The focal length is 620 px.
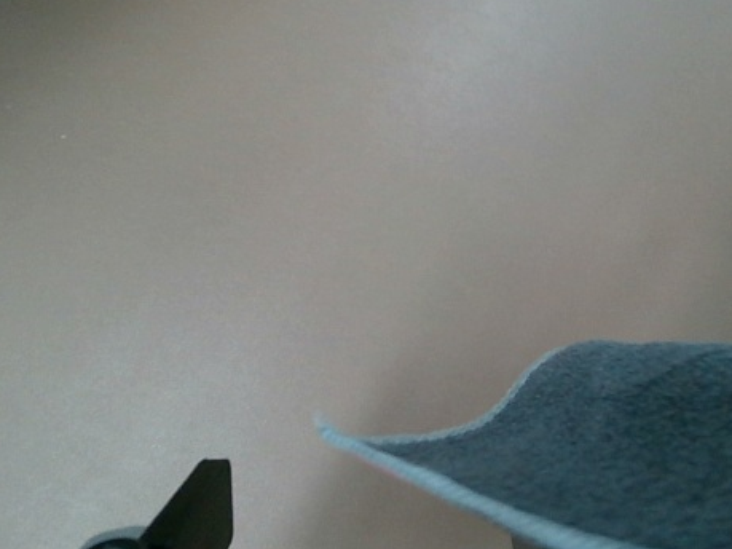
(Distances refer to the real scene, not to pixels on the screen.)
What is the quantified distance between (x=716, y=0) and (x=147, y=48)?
1.599 ft

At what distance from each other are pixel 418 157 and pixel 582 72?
0.16 m

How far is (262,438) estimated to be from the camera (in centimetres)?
37.6

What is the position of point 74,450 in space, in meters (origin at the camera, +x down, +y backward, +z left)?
(0.099, -0.362, 0.163)

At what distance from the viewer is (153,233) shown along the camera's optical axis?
40.1 cm

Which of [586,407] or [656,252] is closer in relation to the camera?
[586,407]

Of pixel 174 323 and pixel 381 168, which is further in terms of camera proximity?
pixel 381 168

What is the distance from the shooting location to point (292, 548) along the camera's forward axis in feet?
1.19

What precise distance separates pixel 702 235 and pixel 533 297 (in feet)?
0.50

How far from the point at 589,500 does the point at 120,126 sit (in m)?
0.38

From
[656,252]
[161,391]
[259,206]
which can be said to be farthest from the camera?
[656,252]

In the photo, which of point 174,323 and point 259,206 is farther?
point 259,206

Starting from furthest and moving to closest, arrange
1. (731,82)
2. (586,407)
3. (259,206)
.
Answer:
(731,82)
(259,206)
(586,407)

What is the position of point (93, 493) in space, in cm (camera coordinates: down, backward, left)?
(12.1, -35.7, 15.0)

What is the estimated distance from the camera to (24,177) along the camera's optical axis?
0.40 meters

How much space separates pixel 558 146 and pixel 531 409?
0.980 feet

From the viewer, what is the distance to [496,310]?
417mm

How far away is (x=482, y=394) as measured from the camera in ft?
1.31

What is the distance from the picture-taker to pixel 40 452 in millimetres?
360

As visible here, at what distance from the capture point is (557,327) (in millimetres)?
419

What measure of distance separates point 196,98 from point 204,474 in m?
0.34

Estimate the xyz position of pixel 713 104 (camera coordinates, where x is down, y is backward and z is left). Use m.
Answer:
(-0.143, -0.492, -0.292)

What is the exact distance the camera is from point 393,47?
0.47 metres
